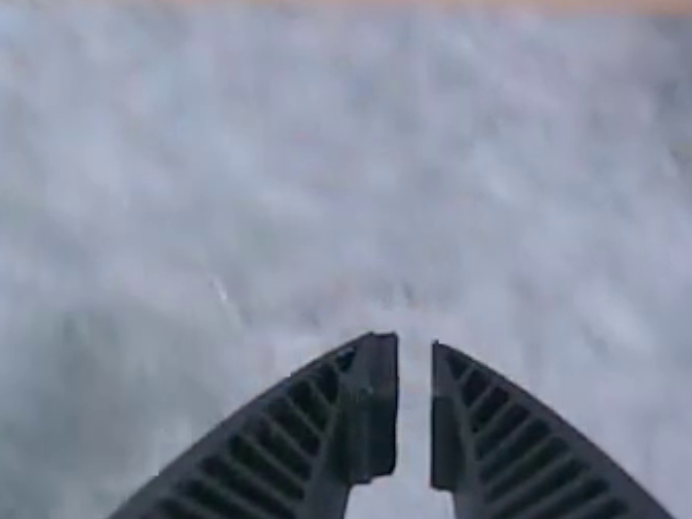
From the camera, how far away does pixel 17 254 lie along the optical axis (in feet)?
0.841

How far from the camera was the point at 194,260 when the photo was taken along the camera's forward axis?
24.8 centimetres

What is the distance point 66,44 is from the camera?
0.248 meters

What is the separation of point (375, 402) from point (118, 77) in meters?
0.155

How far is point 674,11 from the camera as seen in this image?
0.218m

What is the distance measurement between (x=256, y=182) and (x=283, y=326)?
38 millimetres

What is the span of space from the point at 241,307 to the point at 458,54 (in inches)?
3.37

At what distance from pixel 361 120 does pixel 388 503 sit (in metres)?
0.099

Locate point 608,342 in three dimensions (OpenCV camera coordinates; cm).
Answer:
(6.7, 2.1, 23.1)

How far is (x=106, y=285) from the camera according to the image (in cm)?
25.3

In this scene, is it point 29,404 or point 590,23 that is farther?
point 29,404

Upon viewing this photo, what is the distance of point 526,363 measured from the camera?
235 millimetres

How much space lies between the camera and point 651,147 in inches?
8.84

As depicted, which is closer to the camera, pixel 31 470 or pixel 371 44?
pixel 371 44

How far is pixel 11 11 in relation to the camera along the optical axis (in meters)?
0.250

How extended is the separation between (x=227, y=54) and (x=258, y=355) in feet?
0.255

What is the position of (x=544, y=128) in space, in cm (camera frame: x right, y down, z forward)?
(5.0, -3.3, 22.8)

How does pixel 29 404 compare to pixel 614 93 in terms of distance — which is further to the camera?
pixel 29 404

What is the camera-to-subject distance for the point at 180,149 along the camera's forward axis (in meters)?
0.246

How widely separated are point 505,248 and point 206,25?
95 millimetres

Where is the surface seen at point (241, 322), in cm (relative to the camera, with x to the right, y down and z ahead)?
(-2.7, 1.6, 24.8)
